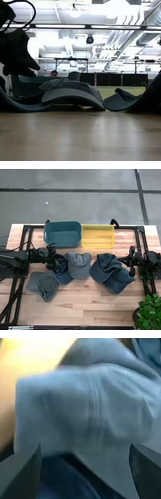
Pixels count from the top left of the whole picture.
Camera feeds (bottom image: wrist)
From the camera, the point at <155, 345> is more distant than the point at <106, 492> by 7 in.
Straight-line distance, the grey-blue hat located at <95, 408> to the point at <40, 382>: 2 in.
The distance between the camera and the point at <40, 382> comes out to 6 in.
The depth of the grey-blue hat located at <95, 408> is 6 in.
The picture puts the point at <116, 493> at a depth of 8 in.
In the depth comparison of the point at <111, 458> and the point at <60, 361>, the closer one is the point at <111, 458>.
